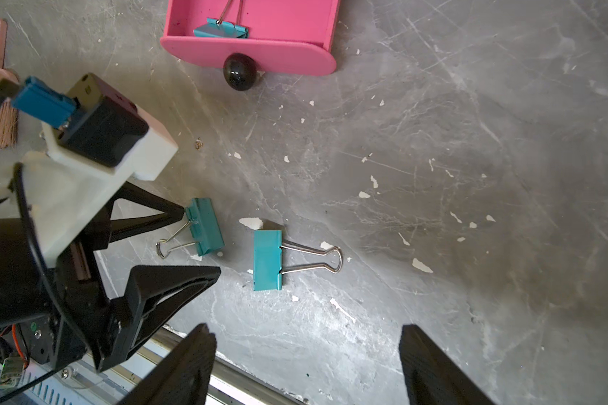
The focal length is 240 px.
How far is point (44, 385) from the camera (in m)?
0.29
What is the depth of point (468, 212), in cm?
19.4
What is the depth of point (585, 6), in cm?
18.4
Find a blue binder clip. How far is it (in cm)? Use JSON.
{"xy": [267, 270], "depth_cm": 22.1}
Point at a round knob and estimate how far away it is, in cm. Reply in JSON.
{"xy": [238, 66], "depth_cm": 22.2}
